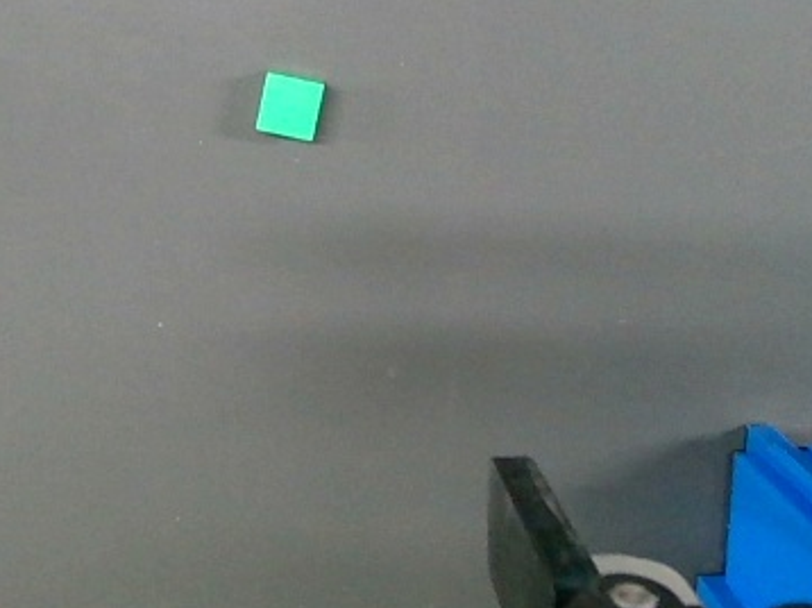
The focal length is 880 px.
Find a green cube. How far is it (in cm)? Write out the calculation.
Position in the image: (291, 107)
Endpoints: (283, 137), (297, 77)
Apparent size = √((297 - 283)² + (137 - 77)²) = 62 px
Physical size ≈ 3.8 cm
Depth = focal length · physical size / apparent size = 880 · 3.8 / 62 = 53.9 cm
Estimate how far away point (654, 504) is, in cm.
60.9
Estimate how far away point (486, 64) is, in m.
0.554
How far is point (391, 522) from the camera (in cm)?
61.0
